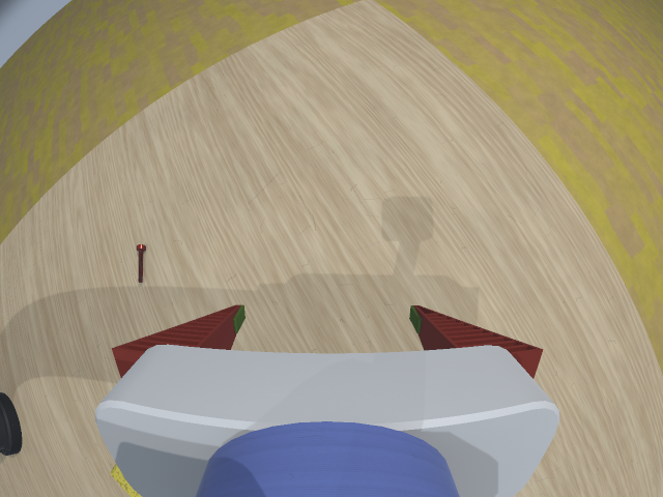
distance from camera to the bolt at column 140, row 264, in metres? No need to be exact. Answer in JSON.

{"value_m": 0.26}

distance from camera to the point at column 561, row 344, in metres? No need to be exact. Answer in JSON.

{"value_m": 0.21}

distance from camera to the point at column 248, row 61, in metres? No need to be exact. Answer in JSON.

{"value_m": 0.32}

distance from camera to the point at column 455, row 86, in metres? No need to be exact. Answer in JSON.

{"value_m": 0.29}

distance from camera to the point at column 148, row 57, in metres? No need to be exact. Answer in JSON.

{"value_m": 1.24}

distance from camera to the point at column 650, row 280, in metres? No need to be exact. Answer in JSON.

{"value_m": 0.74}

